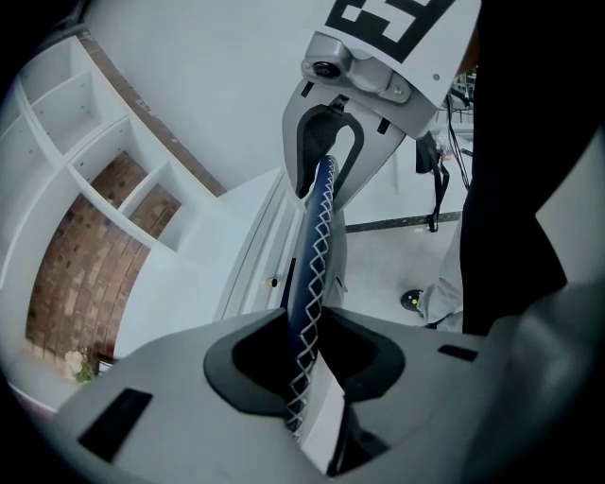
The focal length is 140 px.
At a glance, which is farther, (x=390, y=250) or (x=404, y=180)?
(x=390, y=250)

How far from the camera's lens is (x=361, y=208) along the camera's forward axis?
86.8cm

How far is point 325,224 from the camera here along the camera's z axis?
0.110 meters

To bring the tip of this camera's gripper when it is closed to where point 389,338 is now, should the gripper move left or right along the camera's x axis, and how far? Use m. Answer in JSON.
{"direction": "right", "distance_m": 0.034}

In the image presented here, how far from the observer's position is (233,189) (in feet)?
1.667

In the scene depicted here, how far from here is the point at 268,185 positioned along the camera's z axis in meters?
0.358

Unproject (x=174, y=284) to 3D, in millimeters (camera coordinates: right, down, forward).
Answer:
(-361, 128, 320)

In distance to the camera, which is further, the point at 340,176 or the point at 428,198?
the point at 428,198

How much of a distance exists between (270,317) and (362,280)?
35.77 inches

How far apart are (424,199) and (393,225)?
281 mm

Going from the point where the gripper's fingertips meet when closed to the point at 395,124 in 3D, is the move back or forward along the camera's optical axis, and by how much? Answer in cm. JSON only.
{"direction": "back", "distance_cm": 3.8}

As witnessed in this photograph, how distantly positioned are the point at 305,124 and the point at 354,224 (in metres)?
0.988

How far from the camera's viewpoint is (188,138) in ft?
2.036

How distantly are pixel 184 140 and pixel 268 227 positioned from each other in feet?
3.021

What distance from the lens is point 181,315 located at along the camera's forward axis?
23.2 centimetres

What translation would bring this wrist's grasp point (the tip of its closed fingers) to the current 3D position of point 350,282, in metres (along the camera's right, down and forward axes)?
(0.322, 0.230, 0.785)

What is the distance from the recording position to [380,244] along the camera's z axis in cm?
92.2

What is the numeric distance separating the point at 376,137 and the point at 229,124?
2.637 ft

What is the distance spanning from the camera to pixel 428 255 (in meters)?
0.707

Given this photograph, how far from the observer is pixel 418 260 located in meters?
0.732

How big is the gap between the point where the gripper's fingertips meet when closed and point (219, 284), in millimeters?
192

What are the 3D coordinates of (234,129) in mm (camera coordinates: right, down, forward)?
(-331, -559, 576)

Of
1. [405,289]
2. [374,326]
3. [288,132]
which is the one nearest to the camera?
[374,326]

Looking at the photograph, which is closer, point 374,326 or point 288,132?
point 374,326

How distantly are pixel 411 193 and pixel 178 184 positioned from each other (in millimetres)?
1182

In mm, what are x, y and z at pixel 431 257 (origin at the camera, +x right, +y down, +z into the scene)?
(807, 112, 692)

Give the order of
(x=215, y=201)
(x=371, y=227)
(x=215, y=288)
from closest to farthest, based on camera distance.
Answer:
(x=215, y=288) < (x=215, y=201) < (x=371, y=227)
